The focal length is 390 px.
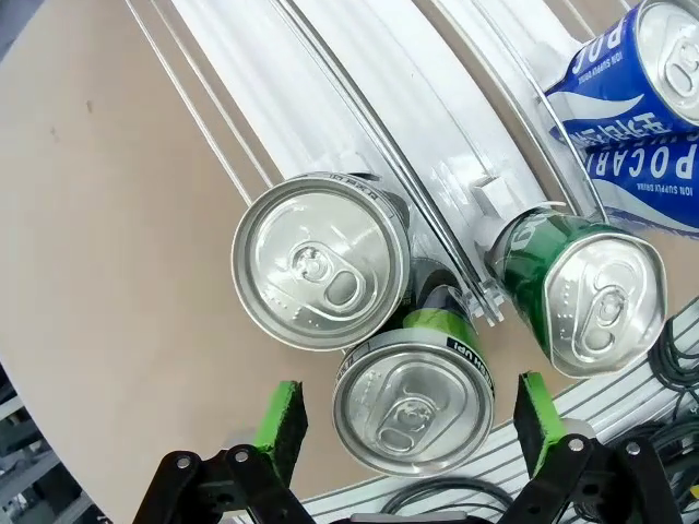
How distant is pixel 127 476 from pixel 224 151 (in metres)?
0.383

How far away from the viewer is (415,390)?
4.69 inches

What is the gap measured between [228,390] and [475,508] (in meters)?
0.383

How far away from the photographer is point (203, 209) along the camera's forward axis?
0.909ft

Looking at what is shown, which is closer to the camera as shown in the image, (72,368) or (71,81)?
(71,81)

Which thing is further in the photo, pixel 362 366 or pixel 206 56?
pixel 206 56

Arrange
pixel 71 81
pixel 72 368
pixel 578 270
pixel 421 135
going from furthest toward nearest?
pixel 72 368 → pixel 71 81 → pixel 421 135 → pixel 578 270

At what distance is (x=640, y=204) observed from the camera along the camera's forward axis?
155 mm

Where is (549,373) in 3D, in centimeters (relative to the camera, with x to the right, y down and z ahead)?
(14.5, 7.0, 26.4)

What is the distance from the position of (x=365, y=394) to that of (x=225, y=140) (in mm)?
217

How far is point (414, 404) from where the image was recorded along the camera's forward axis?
119 millimetres

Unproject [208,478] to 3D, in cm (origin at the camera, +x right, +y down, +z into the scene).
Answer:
(-4.0, 5.4, 9.3)

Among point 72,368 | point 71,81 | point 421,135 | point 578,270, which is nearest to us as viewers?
point 578,270

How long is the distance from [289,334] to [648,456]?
0.115 meters

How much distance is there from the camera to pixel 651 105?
0.101 m

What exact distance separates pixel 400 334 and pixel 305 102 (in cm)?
18.6

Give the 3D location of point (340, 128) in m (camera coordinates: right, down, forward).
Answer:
(-0.009, -0.098, 0.242)

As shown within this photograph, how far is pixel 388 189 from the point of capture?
0.803ft

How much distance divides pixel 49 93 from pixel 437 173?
1.236ft

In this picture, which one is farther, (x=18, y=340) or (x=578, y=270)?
(x=18, y=340)

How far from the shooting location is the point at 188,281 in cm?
29.3

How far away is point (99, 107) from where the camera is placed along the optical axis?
271 mm

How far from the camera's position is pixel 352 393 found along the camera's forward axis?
0.415 feet
